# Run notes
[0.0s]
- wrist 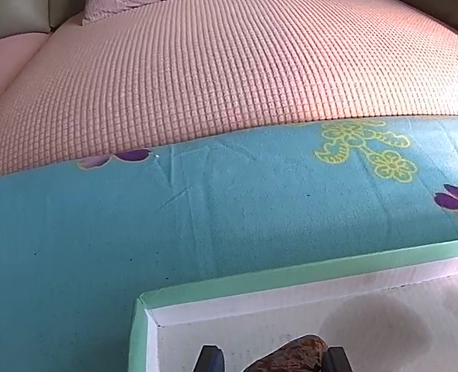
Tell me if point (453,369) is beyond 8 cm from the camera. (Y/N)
Y

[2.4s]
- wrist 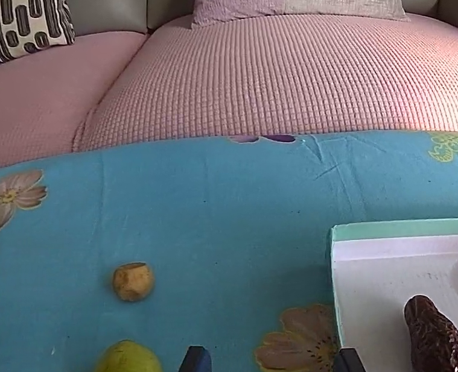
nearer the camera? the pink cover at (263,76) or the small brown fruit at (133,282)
The small brown fruit

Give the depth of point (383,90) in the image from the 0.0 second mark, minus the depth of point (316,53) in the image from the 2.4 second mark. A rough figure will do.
-12 cm

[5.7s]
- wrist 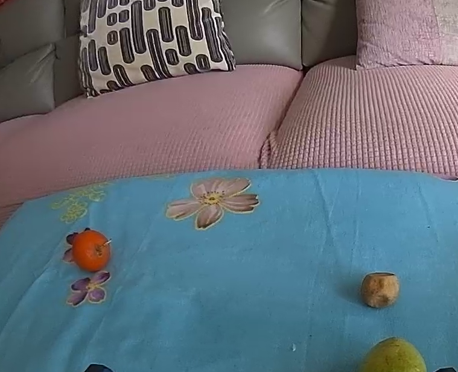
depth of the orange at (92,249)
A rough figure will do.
30 cm

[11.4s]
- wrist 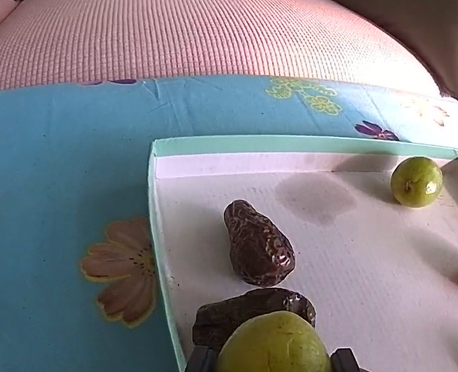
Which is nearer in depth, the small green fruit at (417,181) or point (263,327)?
Point (263,327)

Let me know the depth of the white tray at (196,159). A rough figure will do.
24 cm

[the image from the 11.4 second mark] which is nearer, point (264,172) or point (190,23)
Point (264,172)

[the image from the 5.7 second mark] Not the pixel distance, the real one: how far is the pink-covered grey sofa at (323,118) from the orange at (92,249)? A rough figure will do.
34 cm

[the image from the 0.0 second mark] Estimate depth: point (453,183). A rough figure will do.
24 cm

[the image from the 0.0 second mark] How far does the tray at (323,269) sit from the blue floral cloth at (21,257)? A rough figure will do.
19 cm

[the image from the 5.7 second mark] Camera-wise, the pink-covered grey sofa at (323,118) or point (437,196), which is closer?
Point (437,196)

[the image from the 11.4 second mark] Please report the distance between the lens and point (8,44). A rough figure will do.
40 cm

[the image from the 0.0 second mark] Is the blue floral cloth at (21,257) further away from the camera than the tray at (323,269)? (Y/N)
Y

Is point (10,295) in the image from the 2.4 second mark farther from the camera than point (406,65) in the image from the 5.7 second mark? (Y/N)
N

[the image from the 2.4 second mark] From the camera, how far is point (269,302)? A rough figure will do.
21 cm

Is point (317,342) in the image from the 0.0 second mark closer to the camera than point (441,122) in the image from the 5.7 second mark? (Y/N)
Y

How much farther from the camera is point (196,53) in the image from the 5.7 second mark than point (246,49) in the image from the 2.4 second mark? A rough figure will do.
28 cm

